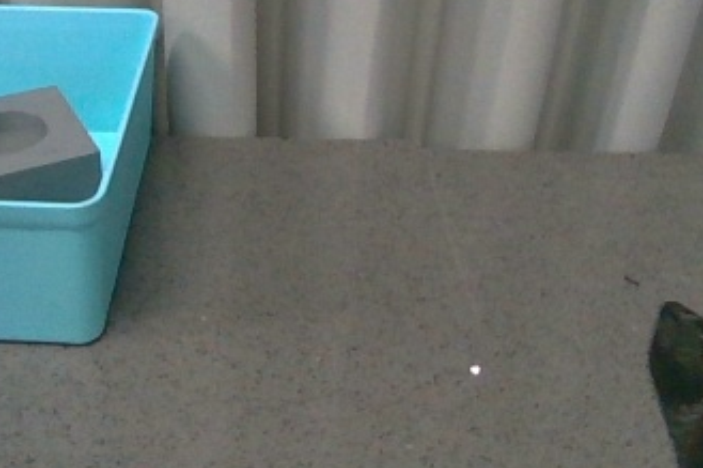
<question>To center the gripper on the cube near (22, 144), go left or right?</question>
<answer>Left</answer>
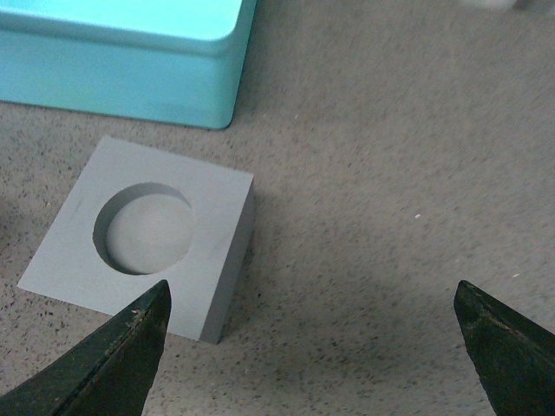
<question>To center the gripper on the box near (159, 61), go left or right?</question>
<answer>Left</answer>
